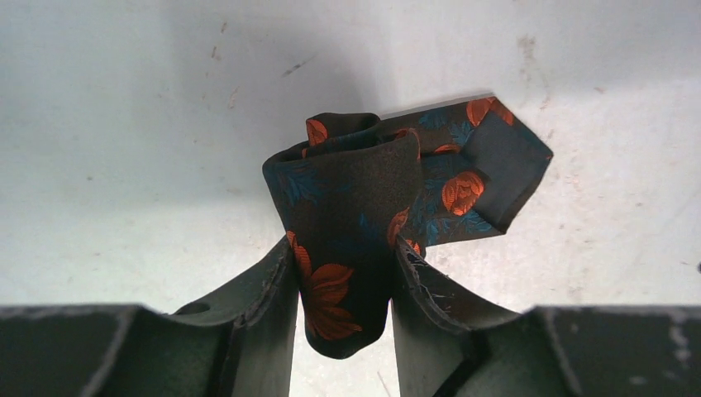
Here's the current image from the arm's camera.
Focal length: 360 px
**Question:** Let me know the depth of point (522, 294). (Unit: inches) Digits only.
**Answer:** 9.4

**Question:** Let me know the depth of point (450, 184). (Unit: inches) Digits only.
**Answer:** 7.3

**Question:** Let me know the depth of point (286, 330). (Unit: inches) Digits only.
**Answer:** 3.6

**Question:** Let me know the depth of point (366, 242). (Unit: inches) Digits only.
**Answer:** 4.4

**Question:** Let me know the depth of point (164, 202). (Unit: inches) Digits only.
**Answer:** 6.7

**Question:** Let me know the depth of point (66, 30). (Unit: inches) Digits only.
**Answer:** 5.6

